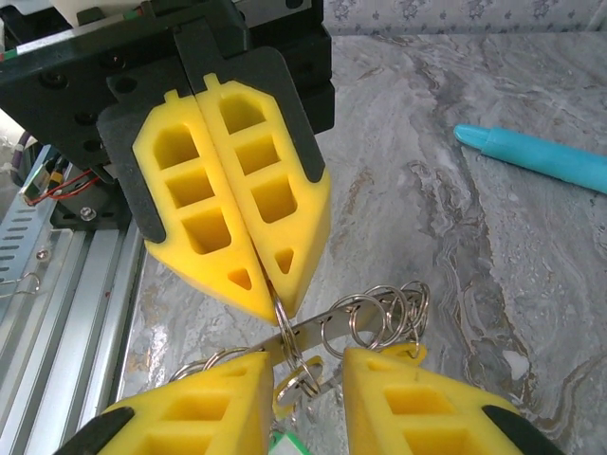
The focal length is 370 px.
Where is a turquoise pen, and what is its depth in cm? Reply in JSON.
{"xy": [572, 165], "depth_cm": 37.2}
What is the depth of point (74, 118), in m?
0.112
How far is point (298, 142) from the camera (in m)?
0.097
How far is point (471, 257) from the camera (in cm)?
33.5
